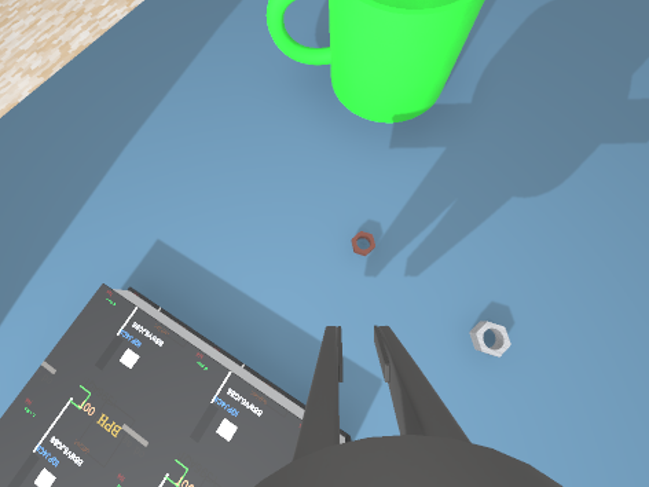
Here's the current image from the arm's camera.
In this image, the depth of the nut seen at [366, 237] is roughly 7in.
The direct distance between the mug seen at [381, 40] and the nut seen at [366, 237] works out to 4in.
The camera is separated from the mug seen at [381, 40] by 6in.
Behind the spot at [536, 333], at a greater camera distance, sits the spot at [645, 14], by 2in.
Between the spot at [285, 61] and the spot at [422, 278], the lens is nearest to the spot at [422, 278].
The real-world distance between the spot at [536, 333] and the spot at [285, 61] is approximately 10in.
From the viewpoint of this photo, the spot at [157, 185] is 8in away.
